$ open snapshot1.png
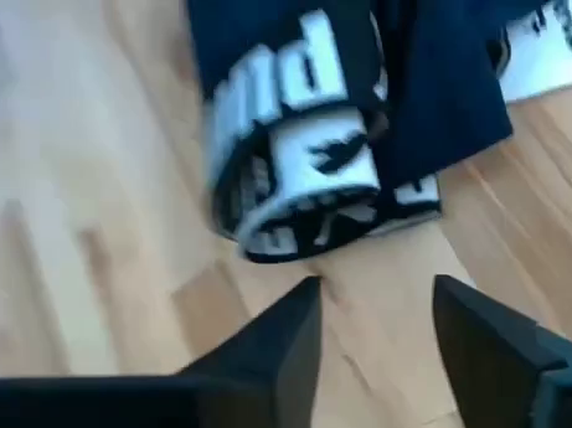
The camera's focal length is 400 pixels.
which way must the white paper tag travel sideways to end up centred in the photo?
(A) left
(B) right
A
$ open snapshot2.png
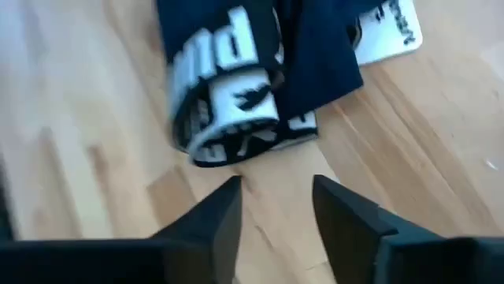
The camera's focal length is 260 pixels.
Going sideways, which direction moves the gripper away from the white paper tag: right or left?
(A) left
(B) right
A
